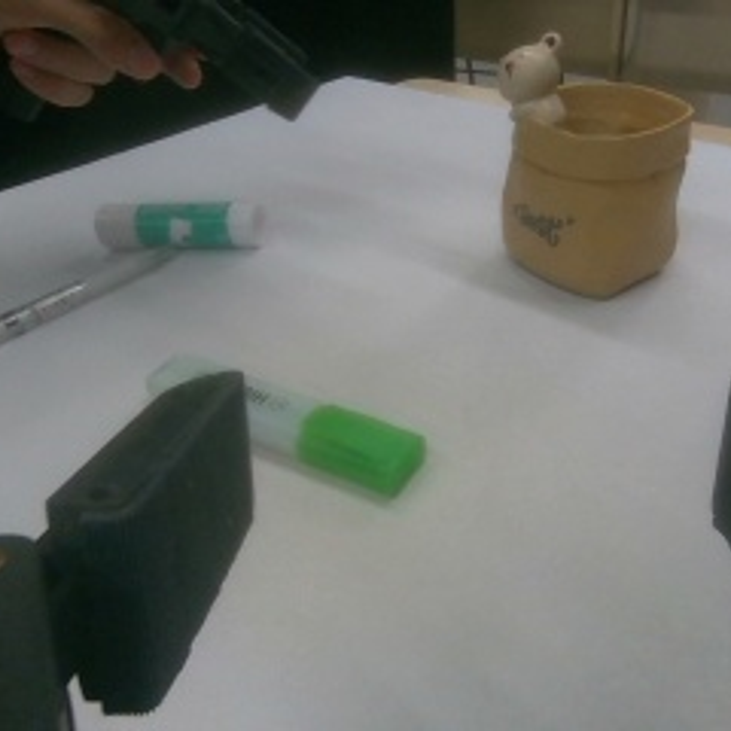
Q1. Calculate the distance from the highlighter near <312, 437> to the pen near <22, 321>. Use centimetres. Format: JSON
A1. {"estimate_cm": 19.0}

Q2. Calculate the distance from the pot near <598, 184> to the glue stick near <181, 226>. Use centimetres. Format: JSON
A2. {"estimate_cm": 22.9}

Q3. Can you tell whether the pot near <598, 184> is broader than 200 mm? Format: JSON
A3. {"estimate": false}

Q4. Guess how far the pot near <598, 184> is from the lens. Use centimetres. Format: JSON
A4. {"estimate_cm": 27.4}

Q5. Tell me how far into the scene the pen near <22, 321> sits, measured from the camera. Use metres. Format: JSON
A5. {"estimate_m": 0.324}

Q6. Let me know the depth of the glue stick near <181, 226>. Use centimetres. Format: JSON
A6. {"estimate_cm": 37.0}

